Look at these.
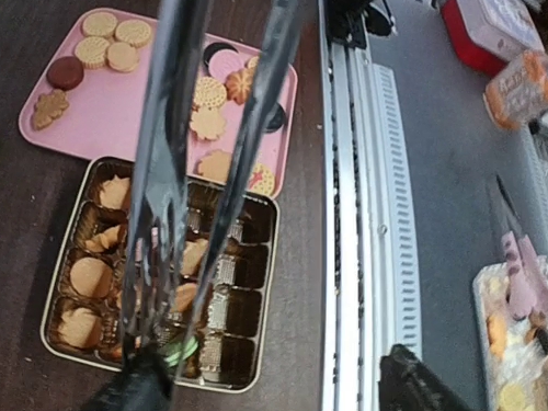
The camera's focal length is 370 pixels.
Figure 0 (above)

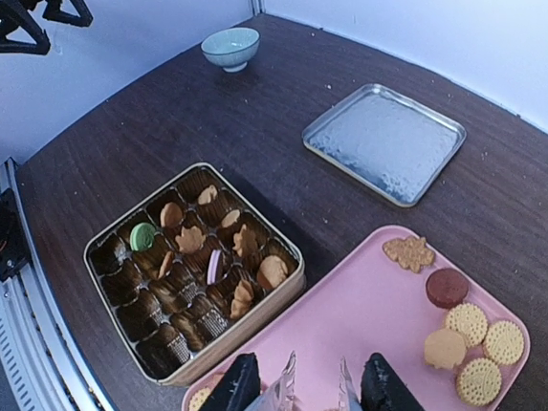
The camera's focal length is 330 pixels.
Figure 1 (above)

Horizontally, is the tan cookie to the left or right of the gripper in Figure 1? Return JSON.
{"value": "right"}

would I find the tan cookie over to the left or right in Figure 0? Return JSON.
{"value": "left"}

